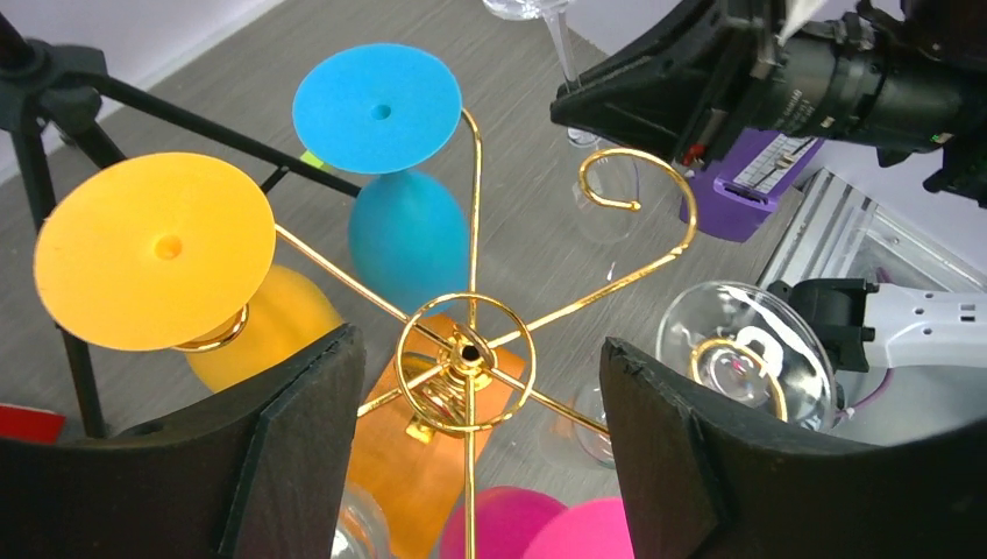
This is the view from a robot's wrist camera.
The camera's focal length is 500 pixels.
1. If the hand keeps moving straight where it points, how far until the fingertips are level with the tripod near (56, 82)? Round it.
Approximately 18 centimetres
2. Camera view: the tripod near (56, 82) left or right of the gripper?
Left
